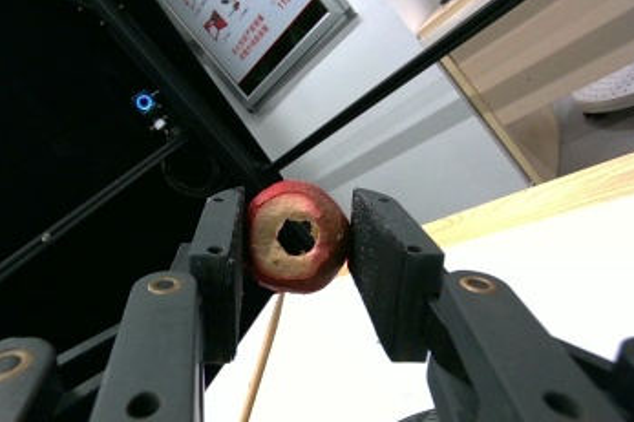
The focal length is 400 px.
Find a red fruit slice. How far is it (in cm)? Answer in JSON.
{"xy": [291, 271], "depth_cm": 10.6}
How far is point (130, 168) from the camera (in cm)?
144.0
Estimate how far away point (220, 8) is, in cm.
163.3
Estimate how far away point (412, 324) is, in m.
0.079
